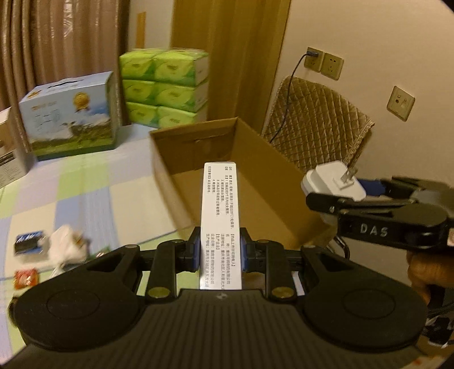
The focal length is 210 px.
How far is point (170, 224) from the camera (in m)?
0.398
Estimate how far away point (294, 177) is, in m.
0.368
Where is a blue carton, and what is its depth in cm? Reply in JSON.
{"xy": [68, 117], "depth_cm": 42.7}
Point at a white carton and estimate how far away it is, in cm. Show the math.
Pixel: (220, 222)
Opposite edges: (201, 225), (239, 225)
Apparent span = 239 - 201 = 38 px
True span ~ 2.5 cm
Depth = focal length * true span / apparent span = 210 * 2.5 / 38 = 13.8 cm
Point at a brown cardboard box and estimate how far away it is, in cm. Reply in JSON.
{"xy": [275, 212], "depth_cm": 44.9}
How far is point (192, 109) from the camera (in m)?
0.568
